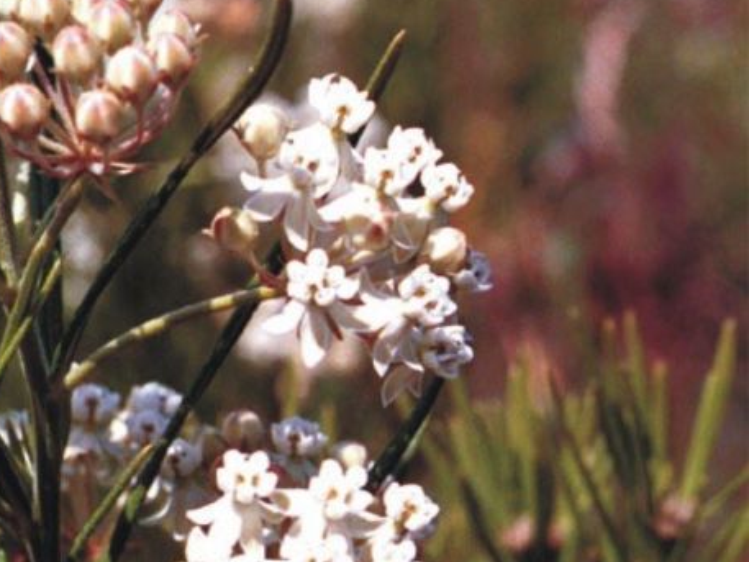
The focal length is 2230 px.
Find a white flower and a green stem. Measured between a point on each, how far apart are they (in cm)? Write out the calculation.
White flower: at (297, 182), depth ≈ 16.3 cm
Green stem: at (164, 326), depth ≈ 16.2 cm
Offset in the image plane ≈ 1.4 cm
Depth offset = 16.3 − 16.2 = 0.1 cm
Straight-line distance = √(offset in the image plane² + depth offset²) = √(1.4² + 0.1²) = 1.4 cm
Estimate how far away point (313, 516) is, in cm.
16.1
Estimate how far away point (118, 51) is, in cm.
15.8
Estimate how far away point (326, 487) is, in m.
0.16
